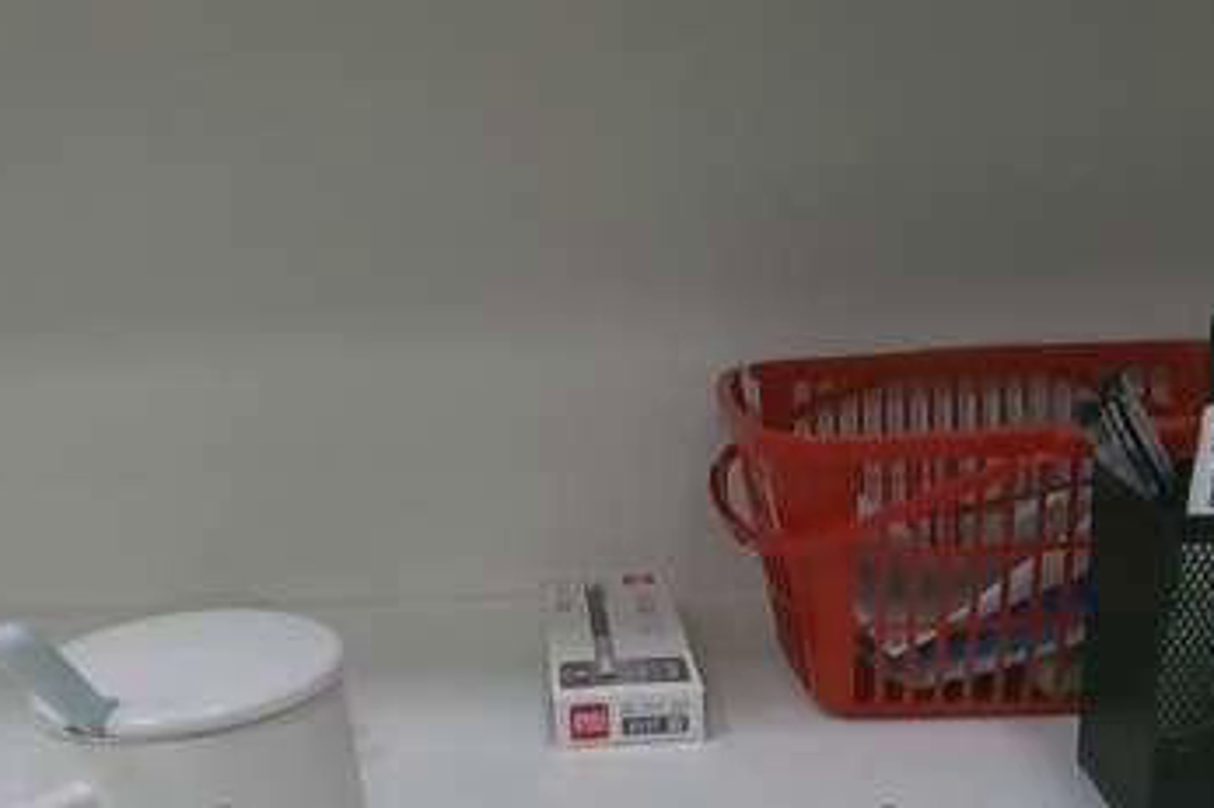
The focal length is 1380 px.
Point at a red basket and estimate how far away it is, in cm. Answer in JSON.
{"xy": [914, 484], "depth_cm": 48.7}
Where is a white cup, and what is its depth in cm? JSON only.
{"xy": [229, 711], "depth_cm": 33.8}
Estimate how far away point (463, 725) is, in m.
0.551
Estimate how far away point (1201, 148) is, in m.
0.614
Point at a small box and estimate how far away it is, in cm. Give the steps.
Position in the image: (617, 655)
Edge pixels: (549, 667), (692, 655)
Size in the image = √((692 - 549)² + (667 - 655)²) = 144 px
Real size ≈ 5.7 cm
Distance from the camera = focal length × real size / size in the image = 1380 × 5.7 / 144 = 54.6 cm
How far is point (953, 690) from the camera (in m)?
0.524
